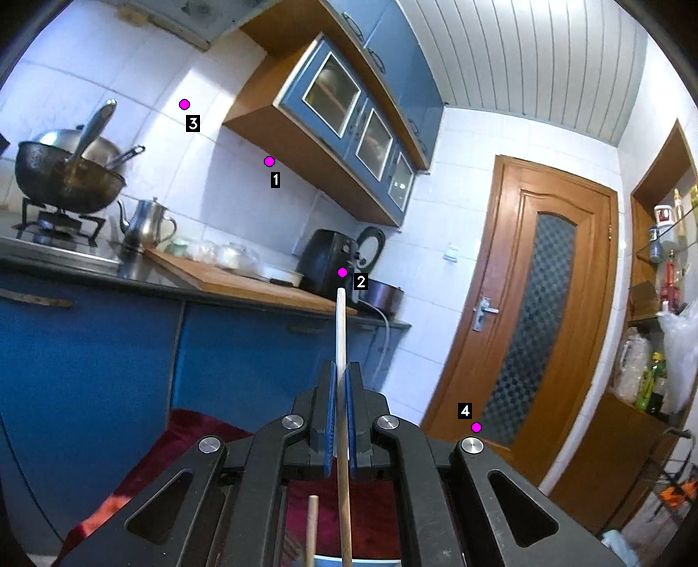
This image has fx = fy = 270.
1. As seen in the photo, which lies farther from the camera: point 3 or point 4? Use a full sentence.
In terms of distance to the camera, between point 3 and point 4 the larger belongs to point 4.
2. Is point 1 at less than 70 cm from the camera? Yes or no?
No
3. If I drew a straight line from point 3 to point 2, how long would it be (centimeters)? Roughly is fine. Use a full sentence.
The real-world distance between point 3 and point 2 is approximately 92 cm.
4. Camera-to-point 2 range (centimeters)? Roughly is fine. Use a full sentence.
Point 2 appears at a camera distance of 112 cm.
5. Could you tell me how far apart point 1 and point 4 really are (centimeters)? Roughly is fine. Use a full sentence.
The real-world distance between point 1 and point 4 is approximately 164 cm.
